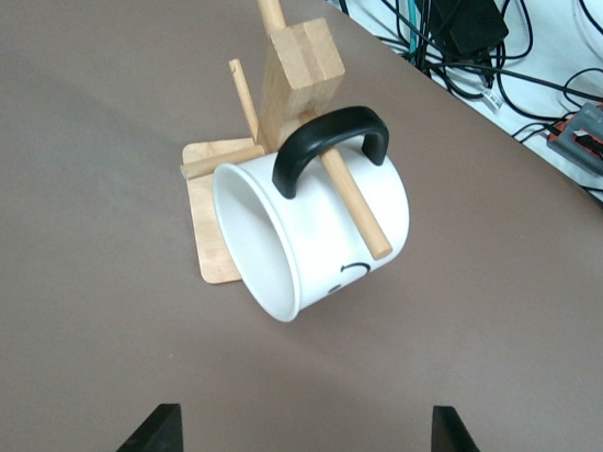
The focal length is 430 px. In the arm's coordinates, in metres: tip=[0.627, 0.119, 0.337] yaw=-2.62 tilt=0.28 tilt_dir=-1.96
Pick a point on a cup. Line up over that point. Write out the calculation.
Cup: at (314, 236)
Going straight down, the gripper lands at: (261, 345)
Offset right in the image: about 0.011 m
Offset up in the image: about 0.081 m
Image right, in the arm's axes = (cos(yaw), sin(yaw)) = (cos(-2.62), sin(-2.62)) = (-0.867, -0.498)
Image up, in the arm's axes = (-sin(yaw), cos(yaw)) = (0.498, -0.867)
Move = offset right * image right + offset up * image up = 0.011 * (-0.867, -0.498) + 0.081 * (0.498, -0.867) = (0.031, -0.076) m
Target = tip + move = (0.627, 0.119) + (0.031, -0.076) = (0.658, 0.043) m
Length of the move = sqrt(0.031^2 + (-0.076)^2) = 0.082 m
Lined up before moving (within 0.02 m)? 0.082 >= 0.02, so no
